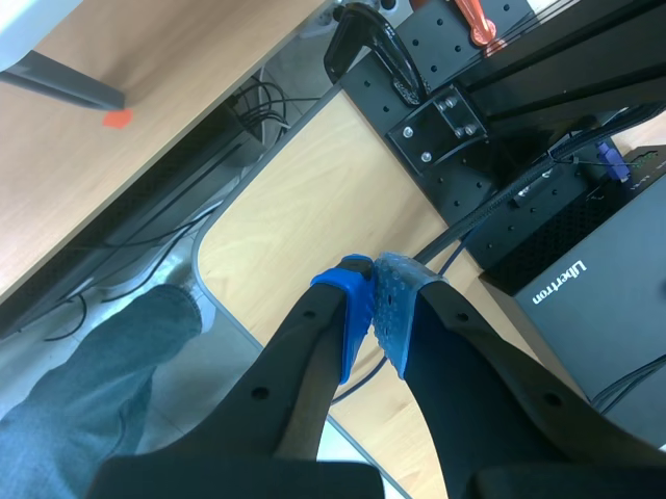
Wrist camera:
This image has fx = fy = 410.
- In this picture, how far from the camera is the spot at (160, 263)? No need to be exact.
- About 118 cm.
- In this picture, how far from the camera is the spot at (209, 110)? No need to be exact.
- About 42 cm.
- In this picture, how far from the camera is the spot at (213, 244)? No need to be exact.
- About 42 cm.
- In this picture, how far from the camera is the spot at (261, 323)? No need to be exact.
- About 44 cm.
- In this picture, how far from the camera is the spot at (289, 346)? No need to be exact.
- About 8 cm.
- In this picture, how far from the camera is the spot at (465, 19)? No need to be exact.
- About 40 cm.
